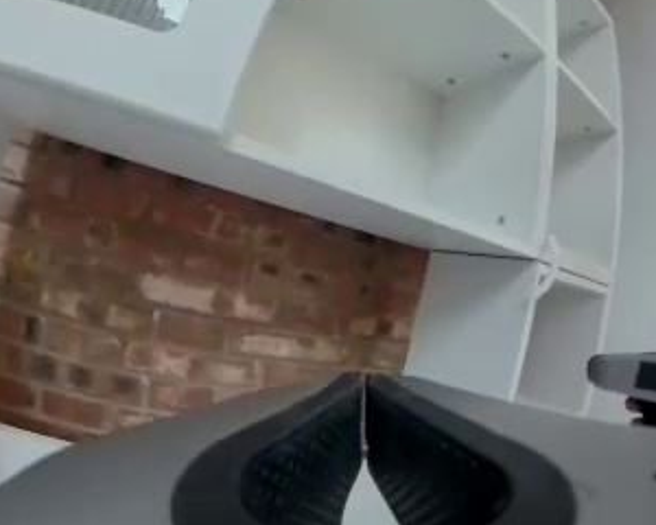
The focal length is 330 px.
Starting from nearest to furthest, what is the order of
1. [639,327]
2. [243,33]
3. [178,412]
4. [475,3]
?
[243,33], [475,3], [178,412], [639,327]

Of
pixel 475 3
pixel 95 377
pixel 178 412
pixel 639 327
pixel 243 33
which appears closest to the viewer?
pixel 243 33

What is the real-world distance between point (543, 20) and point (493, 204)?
332 mm

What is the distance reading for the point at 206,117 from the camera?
208mm

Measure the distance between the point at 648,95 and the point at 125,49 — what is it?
125.1 cm

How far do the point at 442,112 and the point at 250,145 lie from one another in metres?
0.51

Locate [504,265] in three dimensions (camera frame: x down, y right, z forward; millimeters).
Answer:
(10, 255, 443)

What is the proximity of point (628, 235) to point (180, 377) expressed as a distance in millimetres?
1127

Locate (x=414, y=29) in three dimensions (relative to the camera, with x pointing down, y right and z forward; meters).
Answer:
(-0.364, 0.131, 0.426)

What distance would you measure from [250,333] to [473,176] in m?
0.46

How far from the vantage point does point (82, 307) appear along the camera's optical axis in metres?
0.47

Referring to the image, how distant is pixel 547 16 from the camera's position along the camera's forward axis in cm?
38.1

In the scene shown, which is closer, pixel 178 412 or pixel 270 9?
pixel 270 9

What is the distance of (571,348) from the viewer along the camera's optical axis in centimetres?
55.3

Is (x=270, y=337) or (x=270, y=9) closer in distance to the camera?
(x=270, y=9)

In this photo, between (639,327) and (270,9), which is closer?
(270,9)

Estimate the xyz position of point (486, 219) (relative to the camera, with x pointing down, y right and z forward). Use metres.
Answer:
(-0.061, 0.240, 0.462)

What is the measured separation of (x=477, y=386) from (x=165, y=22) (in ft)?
1.81

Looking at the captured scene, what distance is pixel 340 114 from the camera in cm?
51.8

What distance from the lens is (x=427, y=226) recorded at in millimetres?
362

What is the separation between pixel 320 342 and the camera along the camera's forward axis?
2.033 feet

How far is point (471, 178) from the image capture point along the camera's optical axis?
50.5 centimetres

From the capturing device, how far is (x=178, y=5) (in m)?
0.19
